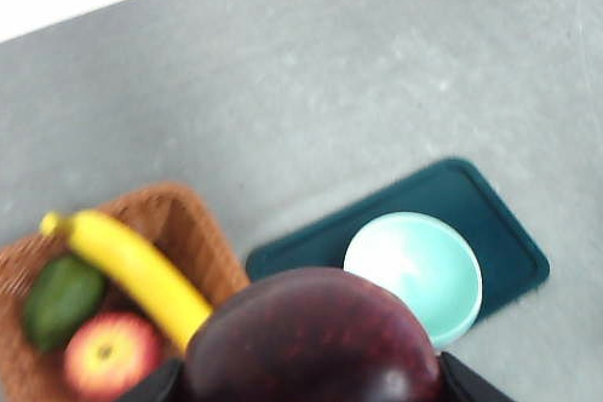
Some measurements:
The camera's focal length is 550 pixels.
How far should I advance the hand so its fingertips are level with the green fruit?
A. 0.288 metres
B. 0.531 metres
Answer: A
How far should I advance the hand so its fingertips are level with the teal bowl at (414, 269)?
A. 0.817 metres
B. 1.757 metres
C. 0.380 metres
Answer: C
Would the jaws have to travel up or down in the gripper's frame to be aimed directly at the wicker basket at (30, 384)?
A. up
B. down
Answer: B
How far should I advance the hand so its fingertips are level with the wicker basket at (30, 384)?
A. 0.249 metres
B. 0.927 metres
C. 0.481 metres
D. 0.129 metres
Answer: A
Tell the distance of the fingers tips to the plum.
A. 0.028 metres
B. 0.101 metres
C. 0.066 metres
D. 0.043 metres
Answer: A
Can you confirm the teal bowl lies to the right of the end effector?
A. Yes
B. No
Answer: A
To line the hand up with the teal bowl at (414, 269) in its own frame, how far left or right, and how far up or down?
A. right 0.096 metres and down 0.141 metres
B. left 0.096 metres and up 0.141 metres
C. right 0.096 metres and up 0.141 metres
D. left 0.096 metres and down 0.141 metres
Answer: A
